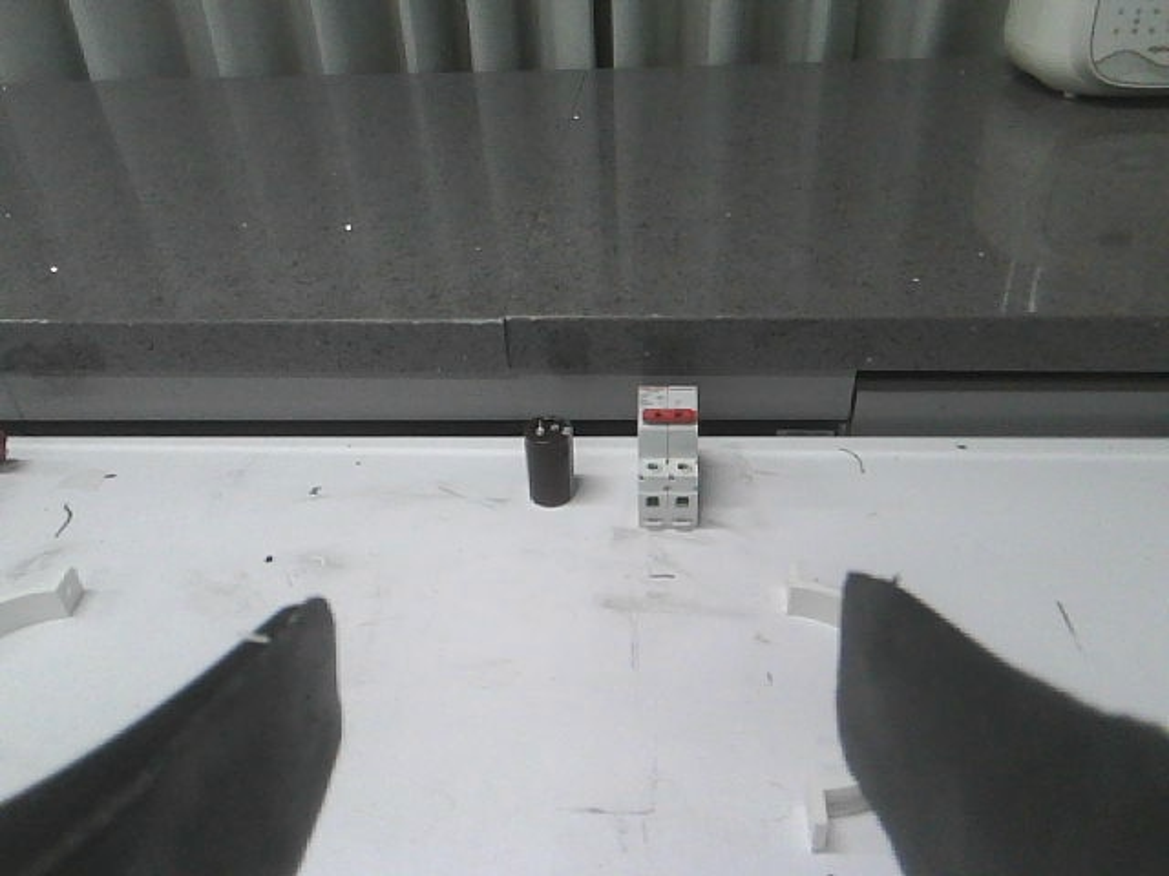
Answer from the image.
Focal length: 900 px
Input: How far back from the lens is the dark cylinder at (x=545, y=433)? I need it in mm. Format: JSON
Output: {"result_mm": 545}
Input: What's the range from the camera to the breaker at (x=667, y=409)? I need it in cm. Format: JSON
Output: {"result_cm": 52.0}
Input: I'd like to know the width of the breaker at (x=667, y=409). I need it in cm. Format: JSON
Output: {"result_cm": 3.3}
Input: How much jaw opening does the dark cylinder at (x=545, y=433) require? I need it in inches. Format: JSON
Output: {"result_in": 1.1}
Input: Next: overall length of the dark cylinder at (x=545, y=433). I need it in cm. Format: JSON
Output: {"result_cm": 5.8}
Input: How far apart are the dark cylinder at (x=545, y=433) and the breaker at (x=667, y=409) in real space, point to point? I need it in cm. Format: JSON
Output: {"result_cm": 7.7}
